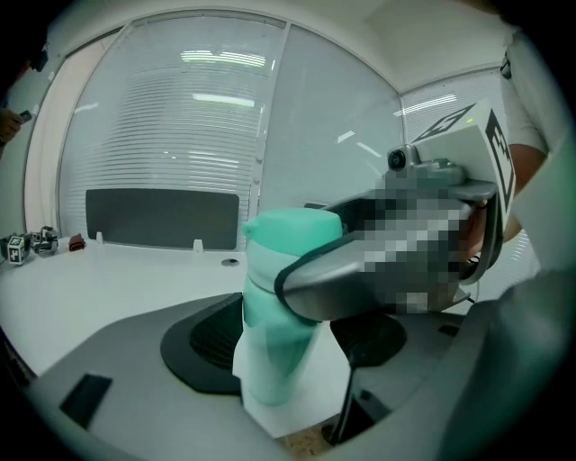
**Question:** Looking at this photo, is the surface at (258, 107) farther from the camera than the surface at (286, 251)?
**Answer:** yes

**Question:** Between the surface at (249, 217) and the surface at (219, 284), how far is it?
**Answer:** approximately 0.324 m

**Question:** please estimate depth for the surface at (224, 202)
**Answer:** approximately 0.514 m

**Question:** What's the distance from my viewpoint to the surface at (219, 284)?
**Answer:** approximately 0.337 m

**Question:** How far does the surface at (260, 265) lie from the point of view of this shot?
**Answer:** approximately 0.065 m

